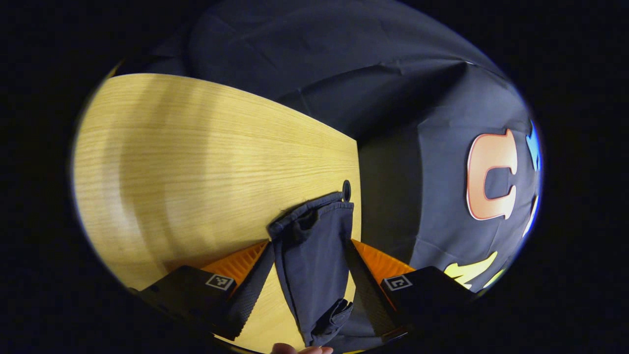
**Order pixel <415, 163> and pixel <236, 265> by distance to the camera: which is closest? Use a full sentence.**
Out of pixel <415, 163> and pixel <236, 265>, closest to the camera is pixel <236, 265>.

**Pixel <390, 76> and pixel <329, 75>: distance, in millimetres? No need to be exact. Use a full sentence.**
In the real scene, pixel <390, 76> and pixel <329, 75> are separated by 195 mm, point to point.

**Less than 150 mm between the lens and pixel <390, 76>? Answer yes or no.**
no

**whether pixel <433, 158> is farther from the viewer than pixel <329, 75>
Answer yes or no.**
no

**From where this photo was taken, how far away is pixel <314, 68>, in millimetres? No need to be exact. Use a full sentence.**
Pixel <314, 68> is at a depth of 364 mm.

